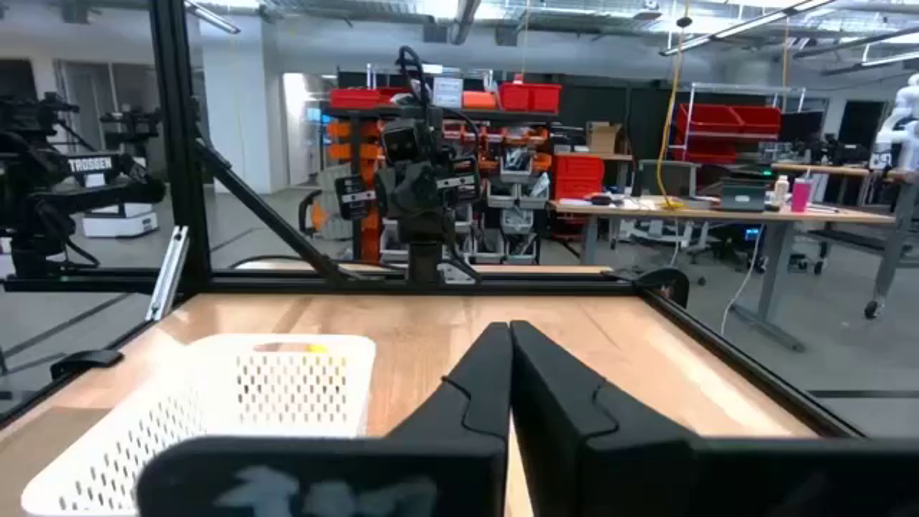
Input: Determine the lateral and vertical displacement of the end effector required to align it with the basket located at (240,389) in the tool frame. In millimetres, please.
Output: Left 200 millimetres, down 187 millimetres
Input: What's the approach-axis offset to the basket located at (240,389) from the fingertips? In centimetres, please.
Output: Roughly 23.5 centimetres
